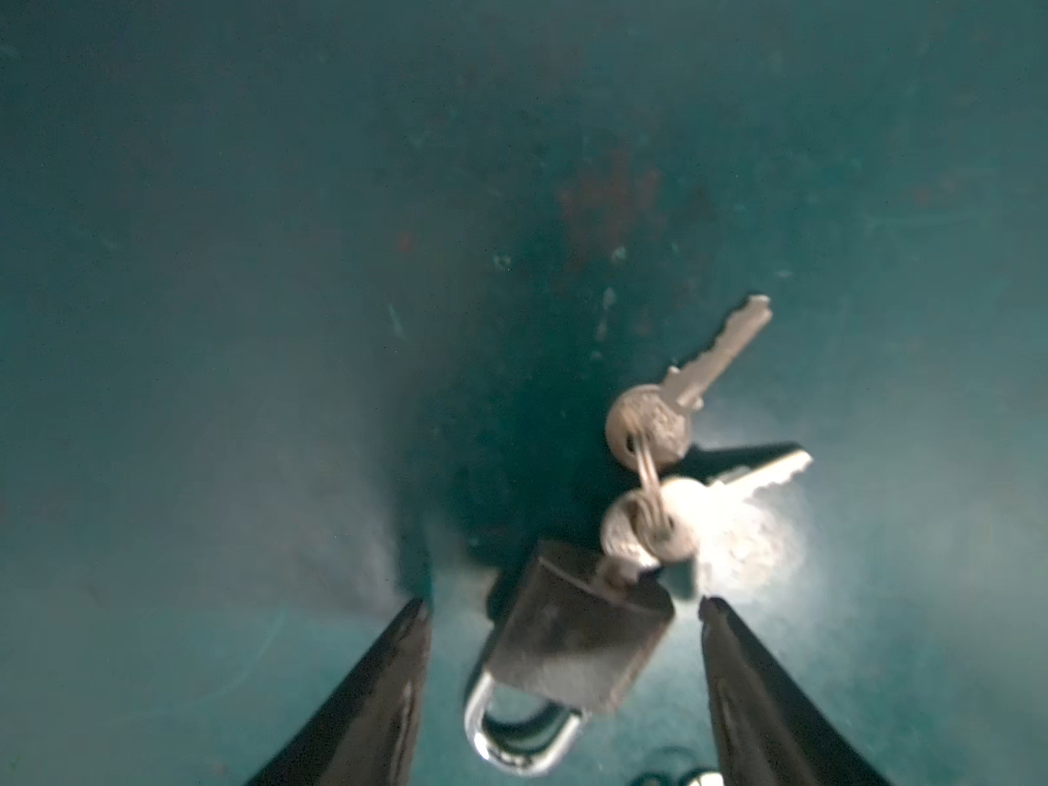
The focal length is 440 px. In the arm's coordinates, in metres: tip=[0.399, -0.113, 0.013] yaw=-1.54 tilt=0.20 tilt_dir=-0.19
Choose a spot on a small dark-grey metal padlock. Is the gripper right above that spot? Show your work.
Small dark-grey metal padlock: at (578, 642)
Going straight down, the gripper lands at: (559, 632)
Error right in the image ≈ 0.004 m
Error up in the image ≈ 0.001 m
Image right, in the arm's axes = (cos(yaw), sin(yaw)) = (cos(-1.54), sin(-1.54)) = (0.031, -1.000)
Image up, in the arm's axes = (-sin(yaw), cos(yaw)) = (1.000, 0.031)
Move = error right · image right + error up · image up = 0.004 · (0.031, -1.000) + 0.001 · (1.000, 0.031) = (0.001, -0.004) m
Goal = tip + move = (0.399, -0.113) + (0.001, -0.004) = (0.400, -0.117) m
Length of the move = √(0.001² + (-0.004)²) = 0.004 m
Lined up (within 0.02 m)? 0.004 < 0.02, so yes
